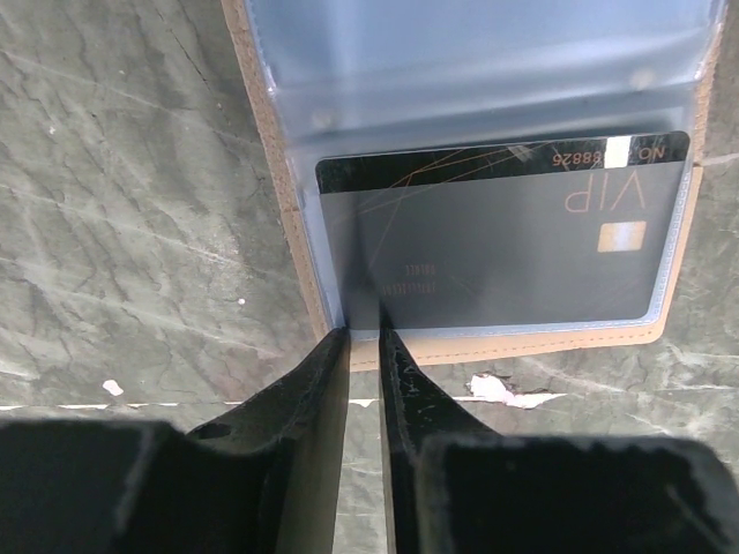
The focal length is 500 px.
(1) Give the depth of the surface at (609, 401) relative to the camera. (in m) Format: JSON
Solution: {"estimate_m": 0.171}
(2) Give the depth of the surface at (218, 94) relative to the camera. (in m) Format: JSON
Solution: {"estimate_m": 0.118}
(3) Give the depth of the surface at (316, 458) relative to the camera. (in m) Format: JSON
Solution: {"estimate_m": 0.084}
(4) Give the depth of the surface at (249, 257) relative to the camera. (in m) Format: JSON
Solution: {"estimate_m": 0.142}
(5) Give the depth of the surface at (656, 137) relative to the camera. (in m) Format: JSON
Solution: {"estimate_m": 0.109}
